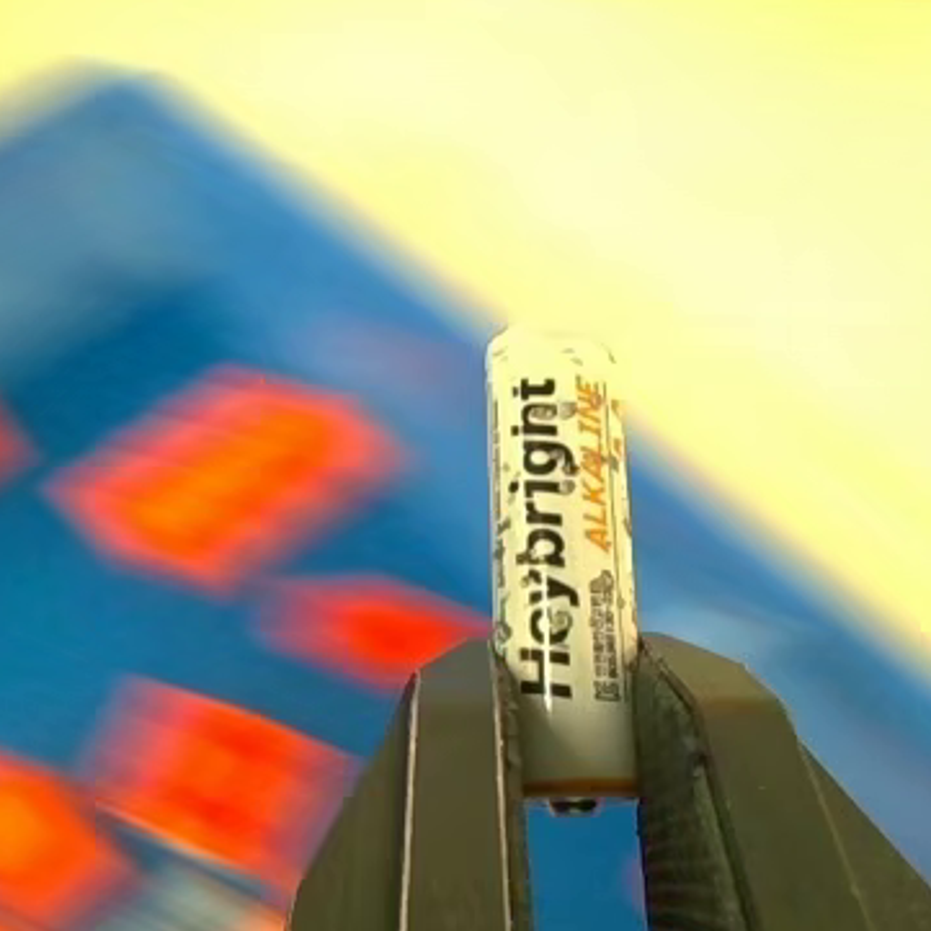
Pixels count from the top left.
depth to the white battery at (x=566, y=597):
9.6 centimeters.
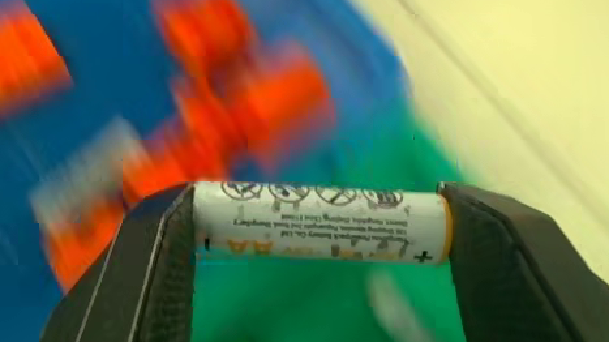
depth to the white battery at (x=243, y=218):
9.5 centimeters.
